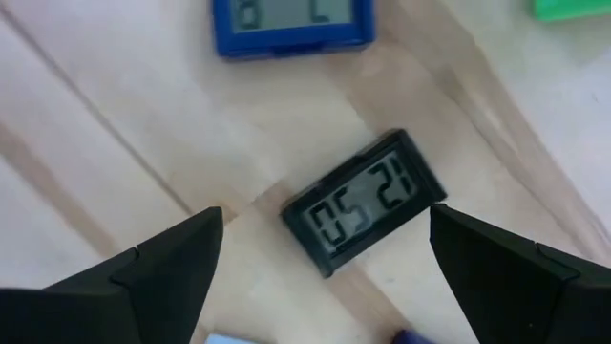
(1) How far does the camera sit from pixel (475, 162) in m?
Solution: 0.141
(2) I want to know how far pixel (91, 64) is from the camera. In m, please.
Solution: 0.132
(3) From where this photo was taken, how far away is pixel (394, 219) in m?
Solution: 0.132
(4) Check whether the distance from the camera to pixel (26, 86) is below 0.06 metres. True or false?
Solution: False
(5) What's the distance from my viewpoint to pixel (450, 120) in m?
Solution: 0.138
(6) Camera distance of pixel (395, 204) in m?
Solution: 0.131
